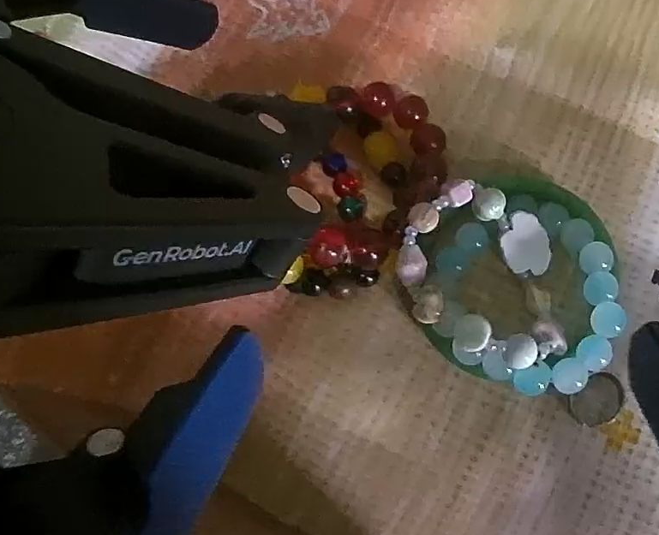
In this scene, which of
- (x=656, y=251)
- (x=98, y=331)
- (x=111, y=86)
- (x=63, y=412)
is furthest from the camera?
(x=98, y=331)

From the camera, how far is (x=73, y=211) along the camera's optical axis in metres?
0.054

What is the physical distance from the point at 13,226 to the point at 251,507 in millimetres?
143

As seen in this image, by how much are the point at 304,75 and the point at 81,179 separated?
0.166 meters

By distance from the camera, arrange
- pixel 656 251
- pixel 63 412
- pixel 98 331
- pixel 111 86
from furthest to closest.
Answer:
pixel 98 331, pixel 656 251, pixel 63 412, pixel 111 86

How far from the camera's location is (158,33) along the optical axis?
6.09 inches

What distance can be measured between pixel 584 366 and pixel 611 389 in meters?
0.021

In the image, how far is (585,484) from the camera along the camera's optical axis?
0.149 metres

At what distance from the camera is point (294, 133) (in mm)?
126

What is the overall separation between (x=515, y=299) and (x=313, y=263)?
0.068 meters

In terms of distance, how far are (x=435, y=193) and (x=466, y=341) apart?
5.5cm

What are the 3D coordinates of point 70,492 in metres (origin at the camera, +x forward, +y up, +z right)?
(0.072, -0.036, -0.043)

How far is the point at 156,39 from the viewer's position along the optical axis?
0.156m

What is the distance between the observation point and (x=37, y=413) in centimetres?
12.1

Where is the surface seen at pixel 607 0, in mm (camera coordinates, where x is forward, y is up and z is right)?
(190, 120, 121)

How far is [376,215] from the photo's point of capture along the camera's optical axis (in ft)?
0.620

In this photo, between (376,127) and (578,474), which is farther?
(376,127)

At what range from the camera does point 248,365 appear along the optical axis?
10.9cm

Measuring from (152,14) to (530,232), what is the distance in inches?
5.61

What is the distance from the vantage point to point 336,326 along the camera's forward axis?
18.0 centimetres

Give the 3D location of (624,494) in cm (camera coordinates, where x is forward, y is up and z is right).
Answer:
(14.3, -7.9, 9.1)

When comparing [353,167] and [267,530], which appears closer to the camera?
[267,530]

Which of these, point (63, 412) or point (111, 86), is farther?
point (63, 412)
